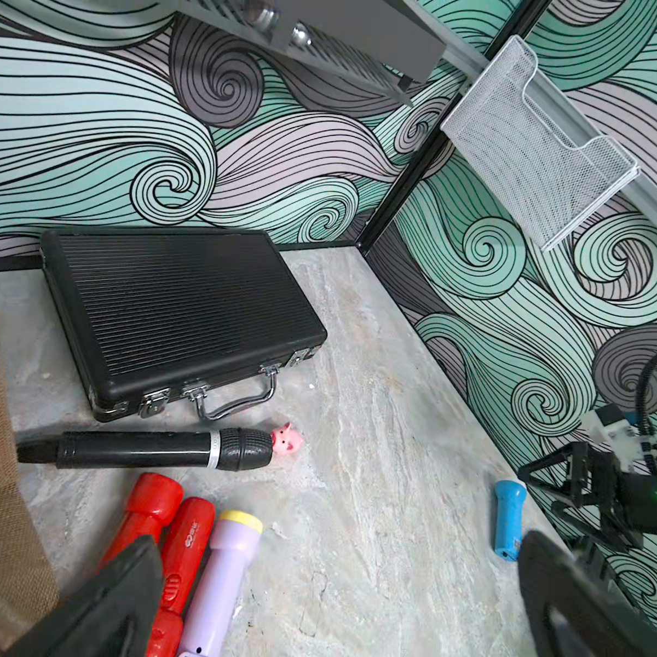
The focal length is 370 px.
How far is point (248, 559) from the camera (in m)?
0.35
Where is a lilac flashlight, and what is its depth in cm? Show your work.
Location: (237, 530)
Edge pixels: (200, 578), (239, 591)
Size in the image = √((239 - 200)² + (591 - 578)²) = 41 px
Physical size ≈ 3.7 cm
Distance from the camera = focal length × physical size / size in the image = 370 × 3.7 / 41 = 33.4 cm
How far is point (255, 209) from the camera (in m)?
0.62
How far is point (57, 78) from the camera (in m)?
0.34
